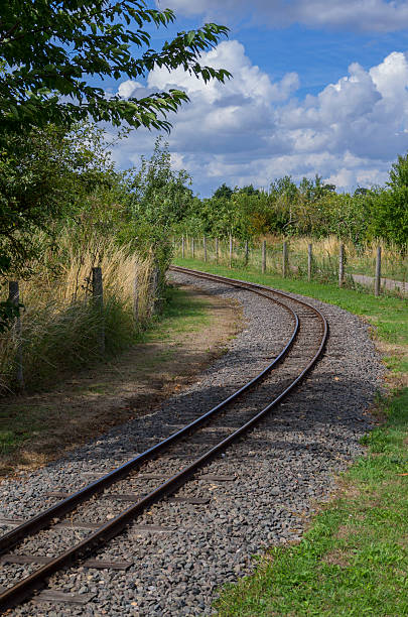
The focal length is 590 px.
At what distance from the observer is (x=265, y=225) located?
4809 cm

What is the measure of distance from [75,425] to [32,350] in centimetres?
234

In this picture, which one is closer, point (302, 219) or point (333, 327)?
point (333, 327)

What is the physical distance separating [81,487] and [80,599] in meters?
1.96

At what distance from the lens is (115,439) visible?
7703 millimetres

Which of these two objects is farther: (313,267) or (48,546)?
(313,267)

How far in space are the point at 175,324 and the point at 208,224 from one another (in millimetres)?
32452

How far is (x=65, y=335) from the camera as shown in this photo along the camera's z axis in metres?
11.4

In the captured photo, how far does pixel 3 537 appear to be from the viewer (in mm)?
4840

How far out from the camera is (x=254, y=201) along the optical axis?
162 ft

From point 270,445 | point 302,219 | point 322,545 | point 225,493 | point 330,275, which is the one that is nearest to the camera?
point 322,545

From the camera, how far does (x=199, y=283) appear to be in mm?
28219

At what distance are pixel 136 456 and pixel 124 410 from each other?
2.32 metres

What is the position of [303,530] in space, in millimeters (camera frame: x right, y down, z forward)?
(875, 1950, 5223)

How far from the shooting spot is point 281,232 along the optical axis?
4809cm

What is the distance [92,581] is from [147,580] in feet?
1.35

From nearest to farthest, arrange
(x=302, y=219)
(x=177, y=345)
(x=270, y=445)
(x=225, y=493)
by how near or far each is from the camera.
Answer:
1. (x=225, y=493)
2. (x=270, y=445)
3. (x=177, y=345)
4. (x=302, y=219)

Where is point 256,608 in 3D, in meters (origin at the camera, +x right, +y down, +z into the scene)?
(0.36, 2.04, 4.05)

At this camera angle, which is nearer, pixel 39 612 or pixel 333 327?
pixel 39 612

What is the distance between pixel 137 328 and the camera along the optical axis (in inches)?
609

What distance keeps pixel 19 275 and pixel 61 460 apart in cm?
427

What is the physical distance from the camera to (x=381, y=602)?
4078mm

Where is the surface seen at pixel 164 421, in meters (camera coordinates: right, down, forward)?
(-0.55, 1.60, 8.40)
